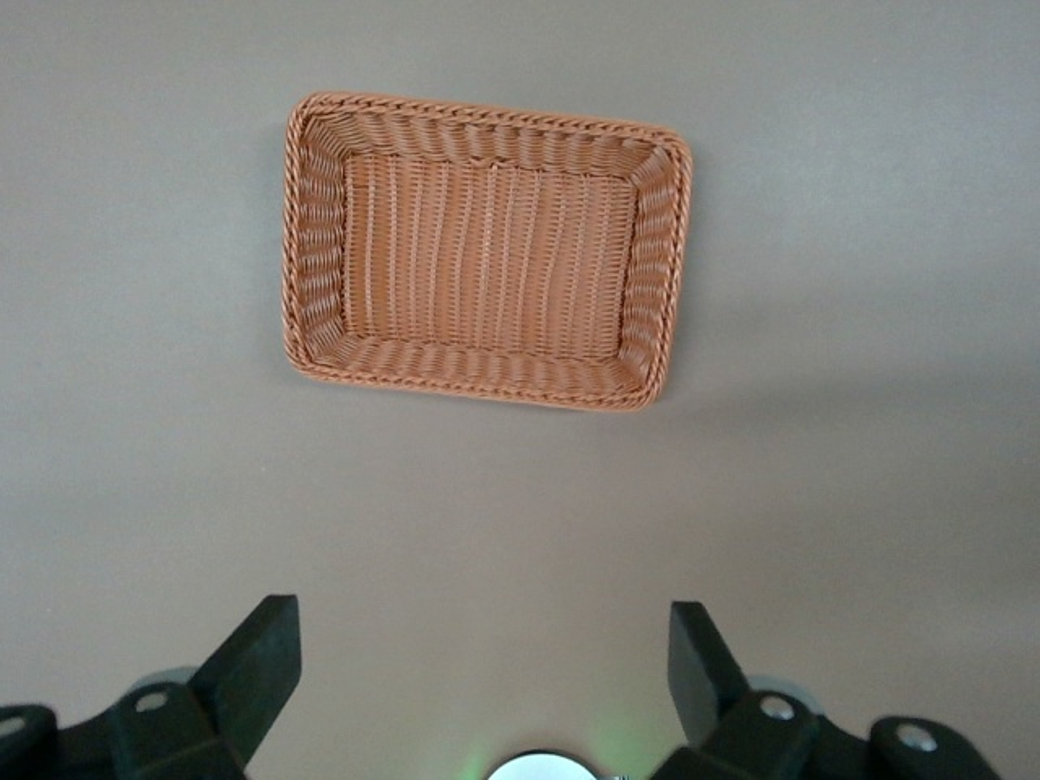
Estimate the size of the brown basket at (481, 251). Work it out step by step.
Actual size ≈ 34.4 cm
Opposite edges: (285, 230), (679, 273)
Apparent size = √((679 − 285)² + (273 − 230)²) = 396 px
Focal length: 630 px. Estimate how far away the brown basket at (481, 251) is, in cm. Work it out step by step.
Distance = focal length × actual size ÷ apparent size = 630 × 34.4 ÷ 396 = 54.7 cm
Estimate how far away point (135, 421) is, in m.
0.643
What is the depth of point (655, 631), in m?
0.684
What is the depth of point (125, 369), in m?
0.632
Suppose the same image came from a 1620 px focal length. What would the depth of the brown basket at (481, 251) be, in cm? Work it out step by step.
Distance = focal length × actual size ÷ apparent size = 1620 × 34.4 ÷ 396 = 140.7 cm
